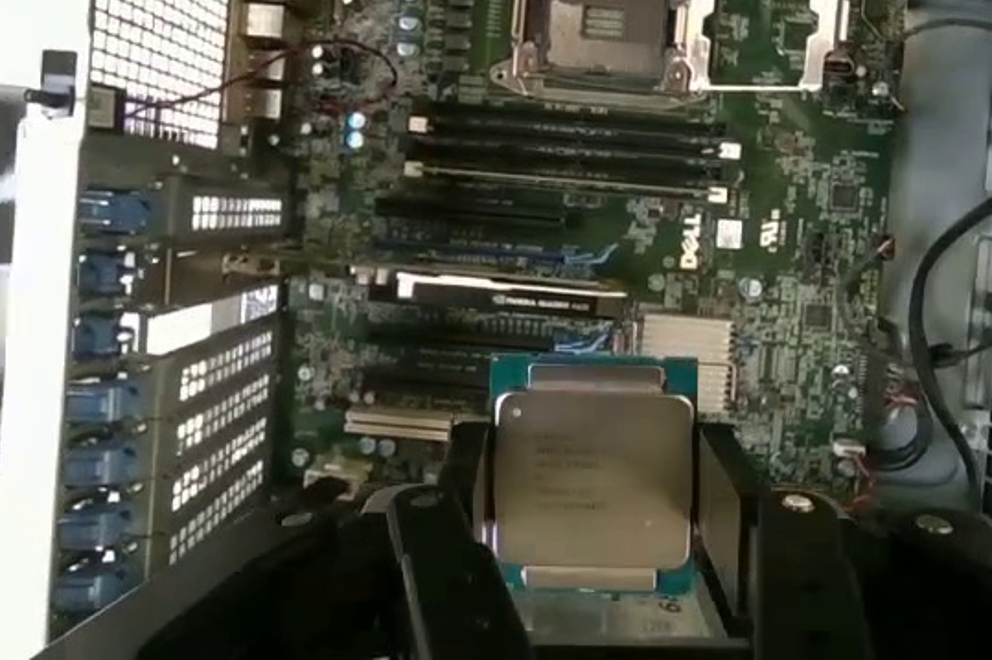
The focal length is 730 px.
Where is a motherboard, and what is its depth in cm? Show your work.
Location: (595, 94)
Opposite edges: (285, 150), (888, 185)
Apparent size = sqrt((888 - 285)**2 + (185 - 150)**2) = 604 px
Real size ~ 29.0 cm
Depth = focal length * real size / apparent size = 730 * 29.0 / 604 = 35.0 cm
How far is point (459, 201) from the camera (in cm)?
34.7
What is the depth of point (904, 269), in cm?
36.3
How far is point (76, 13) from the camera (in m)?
0.200
